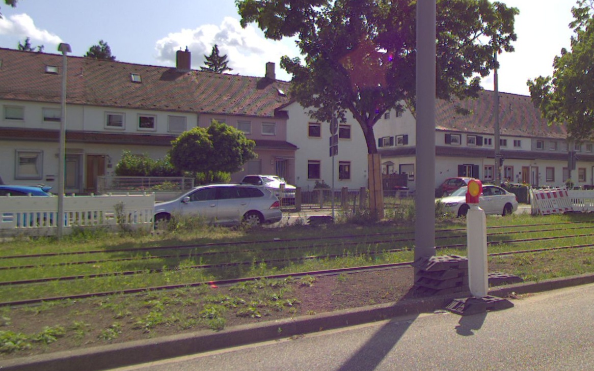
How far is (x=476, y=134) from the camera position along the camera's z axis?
141 feet

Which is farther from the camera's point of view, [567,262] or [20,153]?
[20,153]

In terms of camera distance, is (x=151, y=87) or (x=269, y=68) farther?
(x=269, y=68)

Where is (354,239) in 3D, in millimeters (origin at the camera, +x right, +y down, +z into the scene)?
(1346, 1204, 11503)

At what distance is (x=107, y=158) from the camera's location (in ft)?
102

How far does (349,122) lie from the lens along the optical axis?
3755cm

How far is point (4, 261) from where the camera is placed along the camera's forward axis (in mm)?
9629

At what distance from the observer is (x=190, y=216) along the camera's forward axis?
14.4 meters

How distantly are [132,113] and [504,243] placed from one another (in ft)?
84.4

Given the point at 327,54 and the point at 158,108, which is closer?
the point at 327,54

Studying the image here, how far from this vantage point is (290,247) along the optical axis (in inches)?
423

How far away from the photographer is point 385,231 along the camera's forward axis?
13750mm

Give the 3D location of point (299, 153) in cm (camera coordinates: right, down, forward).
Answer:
(23, -218, 3591)

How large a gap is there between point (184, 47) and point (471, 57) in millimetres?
24801

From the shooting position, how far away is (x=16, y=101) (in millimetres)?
29231

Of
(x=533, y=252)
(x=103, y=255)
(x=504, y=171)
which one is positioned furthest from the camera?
(x=504, y=171)

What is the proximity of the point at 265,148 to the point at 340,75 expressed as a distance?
1959 cm

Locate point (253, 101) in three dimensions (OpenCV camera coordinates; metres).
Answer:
(-2.98, -5.70, 35.75)

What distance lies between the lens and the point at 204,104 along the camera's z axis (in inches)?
1315

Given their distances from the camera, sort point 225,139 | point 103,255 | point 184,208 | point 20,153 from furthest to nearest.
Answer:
1. point 20,153
2. point 225,139
3. point 184,208
4. point 103,255

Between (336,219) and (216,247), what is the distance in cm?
769

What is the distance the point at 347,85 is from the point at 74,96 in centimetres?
2016

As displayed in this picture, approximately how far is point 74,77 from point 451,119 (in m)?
29.0
